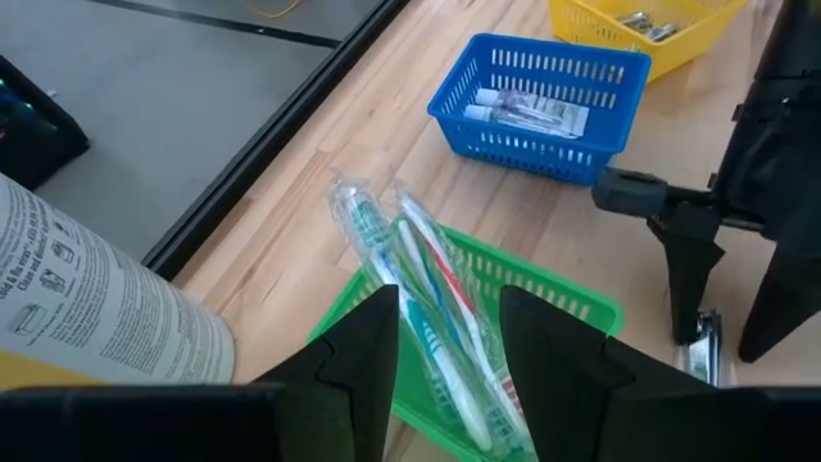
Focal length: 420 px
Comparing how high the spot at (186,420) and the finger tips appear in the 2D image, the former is lower.
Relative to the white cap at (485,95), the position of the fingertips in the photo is lower.
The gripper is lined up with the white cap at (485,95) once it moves 57 millimeters to the right and 45 millimeters up.
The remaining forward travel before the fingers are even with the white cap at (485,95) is 318 millimeters.
